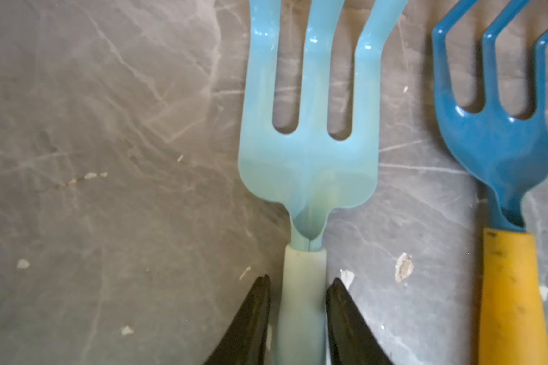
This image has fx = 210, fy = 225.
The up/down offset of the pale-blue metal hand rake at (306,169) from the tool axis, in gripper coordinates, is 4.5 centimeters up.
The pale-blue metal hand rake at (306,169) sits 5.1 centimeters from the gripper's fingertips.
